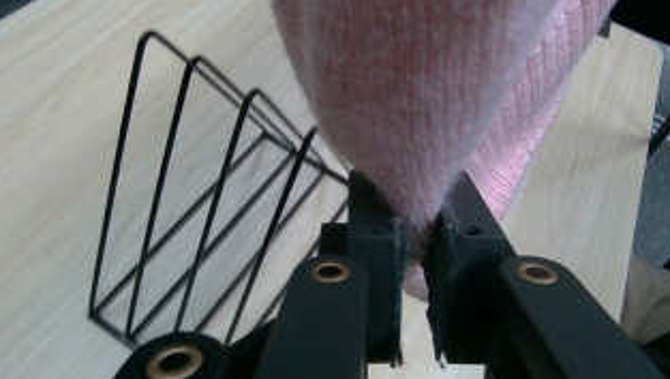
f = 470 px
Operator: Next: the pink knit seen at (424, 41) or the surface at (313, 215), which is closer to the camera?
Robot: The pink knit seen at (424, 41).
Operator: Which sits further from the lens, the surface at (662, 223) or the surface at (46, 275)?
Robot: The surface at (662, 223).
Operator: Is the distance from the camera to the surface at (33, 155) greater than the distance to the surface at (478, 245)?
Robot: Yes.
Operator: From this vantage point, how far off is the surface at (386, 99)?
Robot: 8.0 cm.
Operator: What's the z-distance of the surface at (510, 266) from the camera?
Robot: 7.4 cm.
